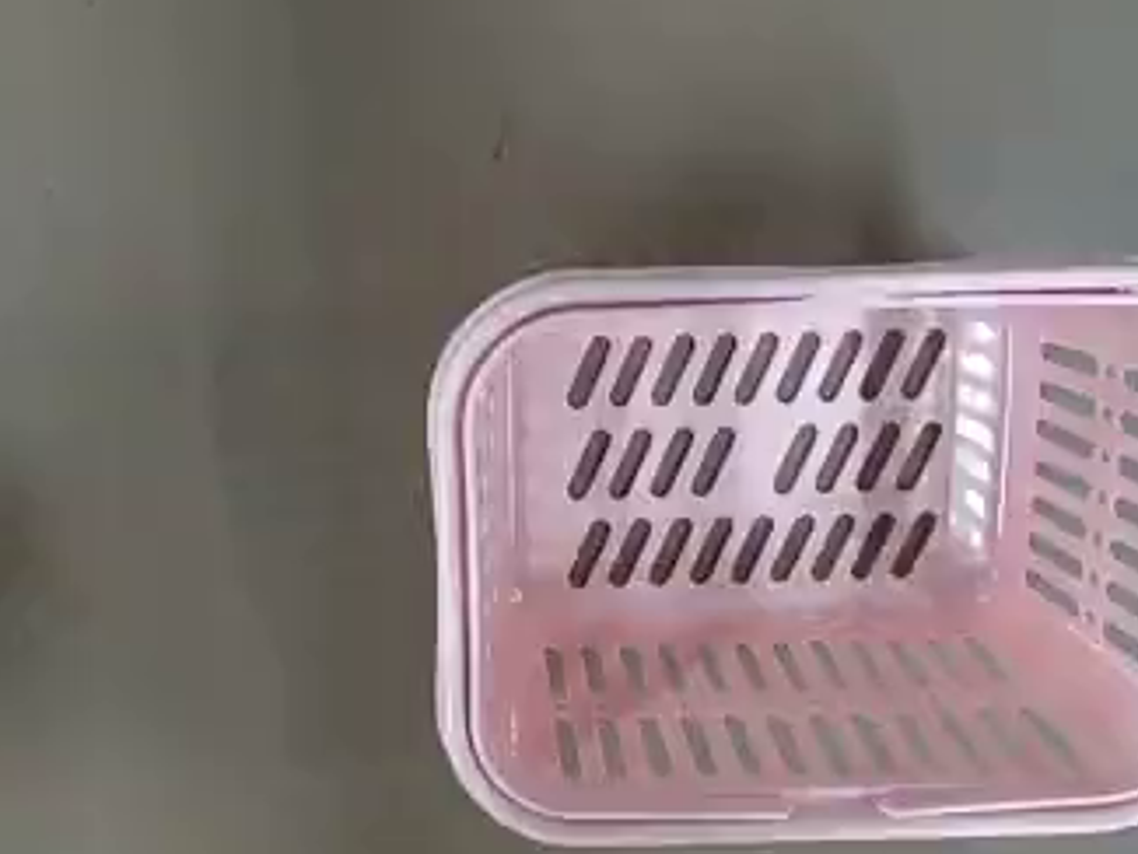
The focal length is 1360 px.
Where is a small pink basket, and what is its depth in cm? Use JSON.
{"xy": [845, 551], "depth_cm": 60.7}
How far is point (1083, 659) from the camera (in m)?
0.54
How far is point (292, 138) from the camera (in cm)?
57.1
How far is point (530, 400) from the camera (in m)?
0.59
